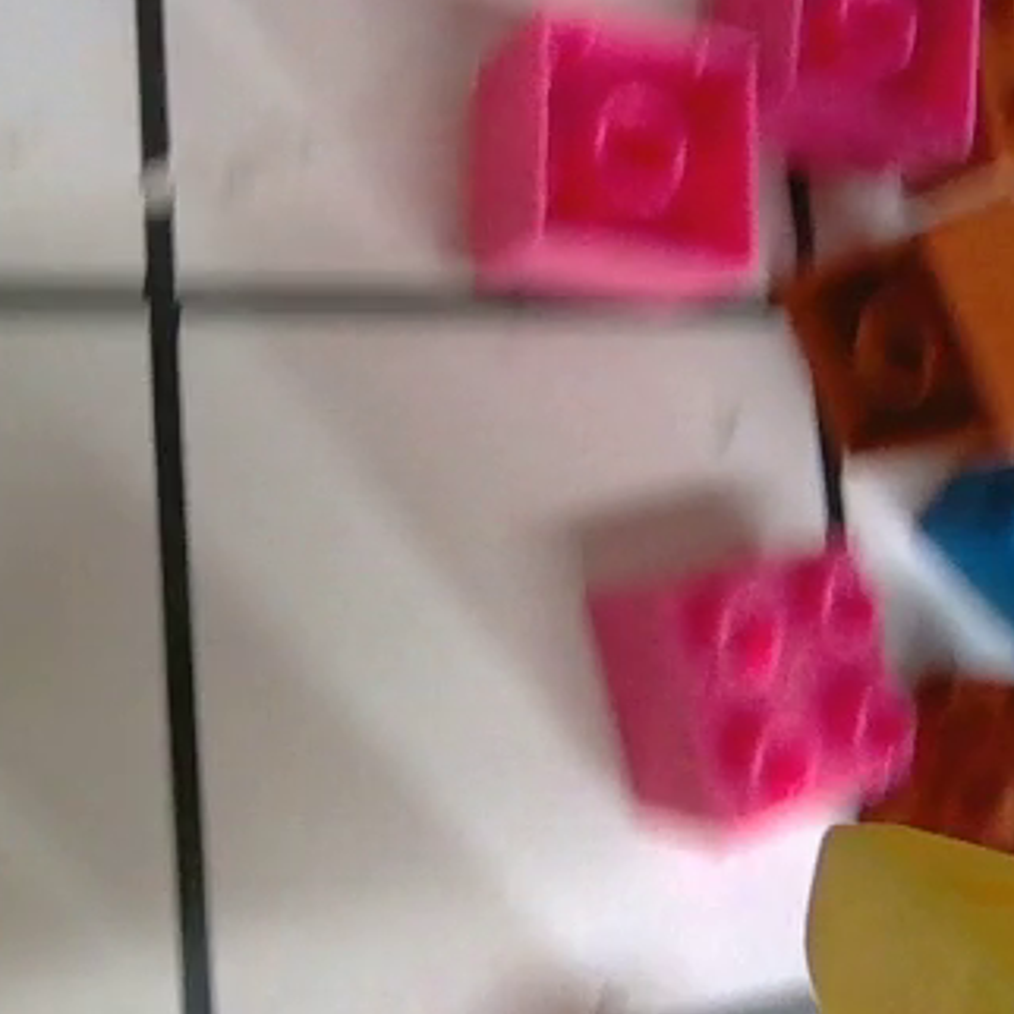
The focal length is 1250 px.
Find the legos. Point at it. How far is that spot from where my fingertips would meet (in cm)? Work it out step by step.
Where the fingertips would meet: pixel (368, 882), depth ≈ 9.4 cm
Legos: pixel (735, 675), depth ≈ 15.0 cm
Forward = object depth - fingertip depth = 15.0 - 9.4 = 5.6 cm
Right of the fingertips ≈ 4.5 cm
Down from the fingertips ≈ -0.4 cm
Straight-line distance = √(forward² + right² + down²) = √(5.6² + 4.5² + (-0.4)²) = 7.2 cm
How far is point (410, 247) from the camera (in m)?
0.17
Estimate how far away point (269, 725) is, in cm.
15.4
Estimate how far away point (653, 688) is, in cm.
15.9
